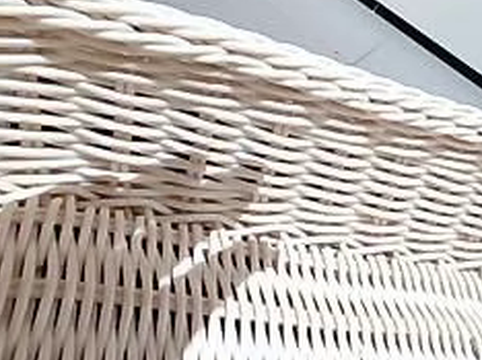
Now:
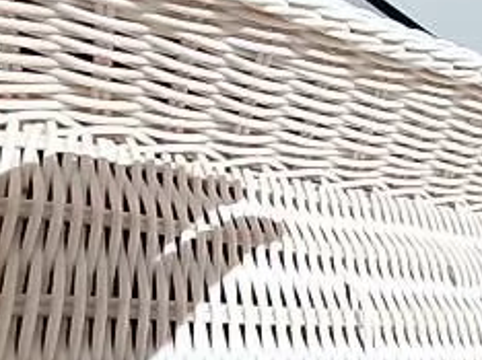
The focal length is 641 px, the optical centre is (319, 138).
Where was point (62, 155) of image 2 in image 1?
[79, 229]
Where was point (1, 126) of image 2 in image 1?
[20, 202]
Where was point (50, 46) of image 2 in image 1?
[71, 122]
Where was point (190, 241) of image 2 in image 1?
[202, 317]
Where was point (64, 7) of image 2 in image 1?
[85, 86]
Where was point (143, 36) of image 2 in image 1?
[162, 110]
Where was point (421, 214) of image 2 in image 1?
[444, 281]
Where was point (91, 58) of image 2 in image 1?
[111, 133]
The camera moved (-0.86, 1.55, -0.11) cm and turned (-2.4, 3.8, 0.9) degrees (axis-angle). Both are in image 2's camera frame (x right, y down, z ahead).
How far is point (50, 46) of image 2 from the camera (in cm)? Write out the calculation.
Match in image 1: (71, 122)
Lens distortion: small
Without the rotation = (71, 122) rotated by (2.4, -3.8, -0.9) degrees = (20, 99)
Shift in y = 99 − 46 = 53 px
Pixels from centre = 99 − 138 = -39 px
Depth = (focal length × move down − pixels from centre × move ahead) / shift = (641 × 1.55 − (-39) × (-0.11)) / 53 = (993.55 − 4.29) / 53 = 989.26 / 53 = 18.7 cm
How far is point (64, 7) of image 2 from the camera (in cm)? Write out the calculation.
Match in image 1: (85, 86)
Lens distortion: small
Without the rotation = (85, 86) rotated by (2.4, -3.8, -0.9) degrees = (33, 61)
Shift in y = 61 − 7 = 54 px
Pixels from centre = 61 − 138 = -77 px
Depth = (focal length × move down − pixels from centre × move ahead) / shift = (641 × 1.55 − (-77) × (-0.11)) / 54 = (993.55 − 8.47) / 54 = 985.08 / 54 = 18.2 cm
